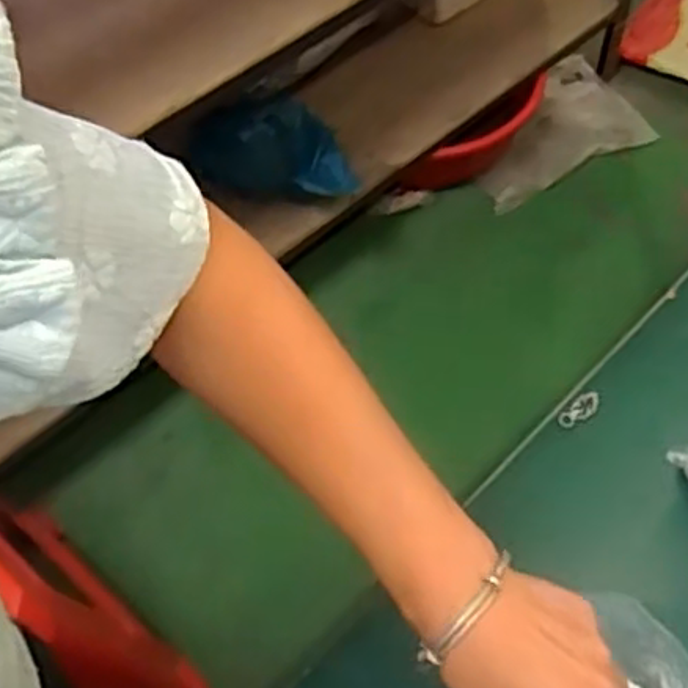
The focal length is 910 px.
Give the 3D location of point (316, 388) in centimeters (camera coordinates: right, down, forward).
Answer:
(-1.2, 1.8, 42.4)

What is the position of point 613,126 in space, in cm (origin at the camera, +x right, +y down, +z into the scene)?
(51.4, -41.7, 167.6)

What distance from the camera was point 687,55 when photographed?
1.763 m

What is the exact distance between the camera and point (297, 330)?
42.4 cm

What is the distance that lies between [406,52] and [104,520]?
878 millimetres

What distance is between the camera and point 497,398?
1.639 m

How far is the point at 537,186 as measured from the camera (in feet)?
5.303

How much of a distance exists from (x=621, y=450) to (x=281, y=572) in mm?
823

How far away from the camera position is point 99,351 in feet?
1.168

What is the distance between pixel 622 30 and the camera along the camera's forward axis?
68.02 inches

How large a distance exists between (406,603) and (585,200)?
51.88 inches

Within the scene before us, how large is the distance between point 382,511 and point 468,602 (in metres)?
0.055

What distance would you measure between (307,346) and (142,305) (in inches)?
3.34

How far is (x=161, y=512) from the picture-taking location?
140.4 cm

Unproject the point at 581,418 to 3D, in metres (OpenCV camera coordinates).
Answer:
(0.173, 0.050, 0.669)

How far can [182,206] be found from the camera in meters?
0.381

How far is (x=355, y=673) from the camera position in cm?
60.6
